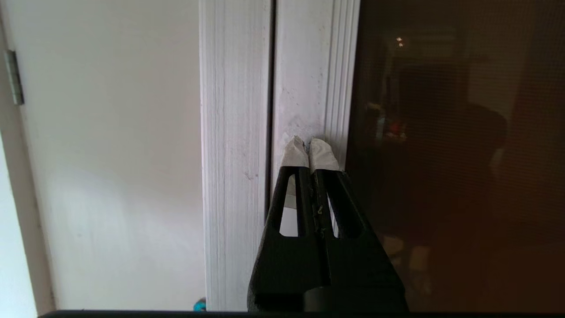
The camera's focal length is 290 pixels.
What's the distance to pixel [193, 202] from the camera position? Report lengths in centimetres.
38.7 centimetres
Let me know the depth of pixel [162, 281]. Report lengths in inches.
18.0 inches
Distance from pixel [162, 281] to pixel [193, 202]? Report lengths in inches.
6.8 inches
